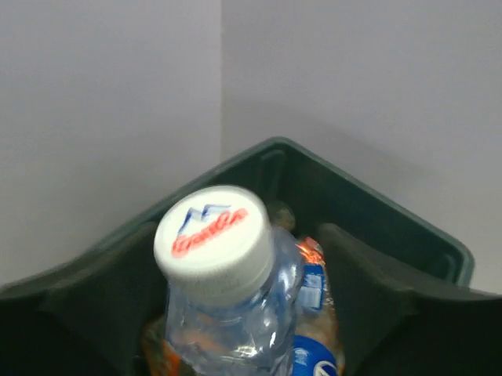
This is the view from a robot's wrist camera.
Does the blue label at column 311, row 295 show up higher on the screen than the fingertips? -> No.
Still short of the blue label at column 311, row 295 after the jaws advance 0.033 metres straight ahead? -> Yes.
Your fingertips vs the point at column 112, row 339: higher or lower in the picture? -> In the picture, the fingertips appear higher than the point at column 112, row 339.
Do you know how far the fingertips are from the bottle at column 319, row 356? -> Close to 17.7 centimetres.
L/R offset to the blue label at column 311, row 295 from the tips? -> 7.1 centimetres right to line up with the blue label at column 311, row 295.
